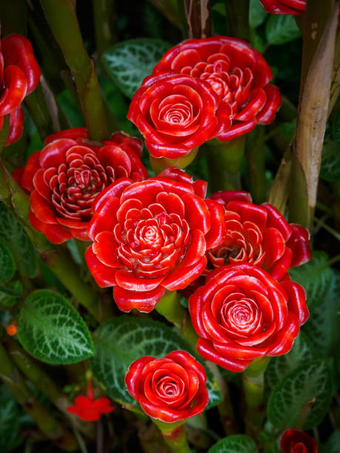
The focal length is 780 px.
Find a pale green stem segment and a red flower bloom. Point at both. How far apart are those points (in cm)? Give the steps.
Pale green stem segment: pixel (255, 394), depth: about 71.5 cm
Red flower bloom: pixel (152, 237), depth: about 57.2 cm
Difference across the image: about 17.2 cm
Depth difference = 71.5 - 57.2 = 14.3 cm
Straight-line distance = sqrt(difference across the image^2 + depth difference^2) = sqrt(17.2^2 + 14.3^2) = 22.4 cm
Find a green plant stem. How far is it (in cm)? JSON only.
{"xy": [44, 384], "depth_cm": 82.3}
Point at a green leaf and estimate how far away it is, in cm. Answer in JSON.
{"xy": [134, 347], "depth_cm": 75.4}
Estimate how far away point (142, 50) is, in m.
0.813
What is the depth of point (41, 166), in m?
0.661
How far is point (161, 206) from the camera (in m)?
0.588
